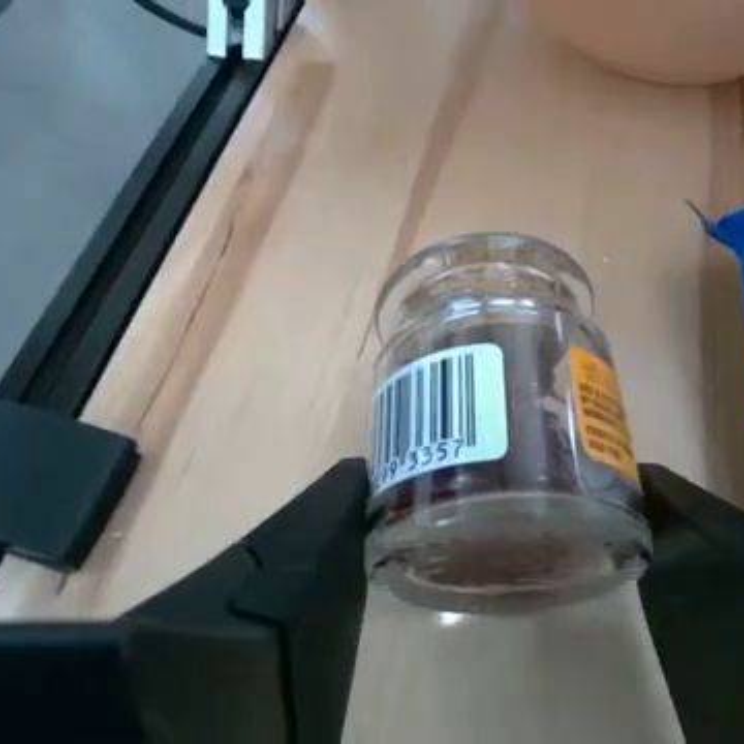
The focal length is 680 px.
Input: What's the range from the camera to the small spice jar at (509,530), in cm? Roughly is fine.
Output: The small spice jar at (509,530) sits about 8 cm away.
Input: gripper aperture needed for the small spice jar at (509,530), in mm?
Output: 34 mm or so.
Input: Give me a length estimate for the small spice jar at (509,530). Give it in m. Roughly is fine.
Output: 0.05 m, roughly.
